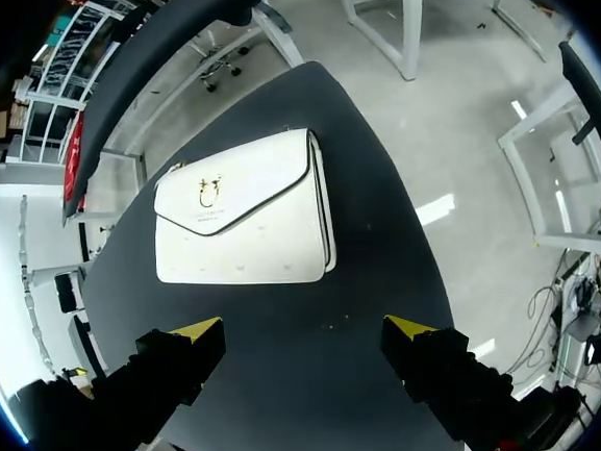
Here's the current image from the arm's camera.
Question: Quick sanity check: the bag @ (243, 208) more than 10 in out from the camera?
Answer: no

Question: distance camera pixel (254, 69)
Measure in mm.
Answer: 1146 mm

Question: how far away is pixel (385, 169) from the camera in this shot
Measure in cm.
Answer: 20 cm

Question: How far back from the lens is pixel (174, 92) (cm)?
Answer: 118 cm

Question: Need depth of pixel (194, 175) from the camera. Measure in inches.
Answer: 8 in

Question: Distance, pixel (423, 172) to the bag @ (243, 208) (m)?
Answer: 0.92 m

